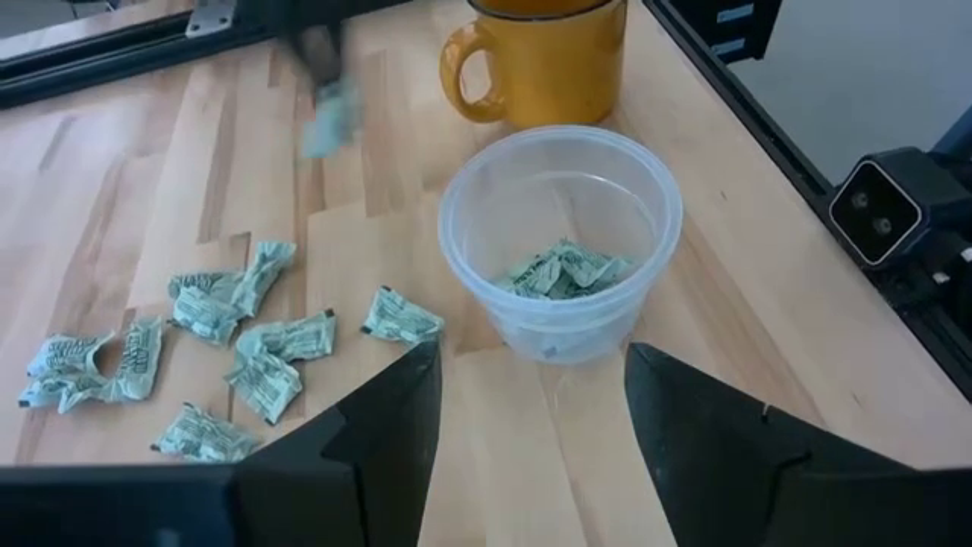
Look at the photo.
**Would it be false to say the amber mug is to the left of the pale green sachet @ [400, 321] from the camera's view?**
yes

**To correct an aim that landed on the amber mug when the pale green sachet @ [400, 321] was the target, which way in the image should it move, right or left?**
left

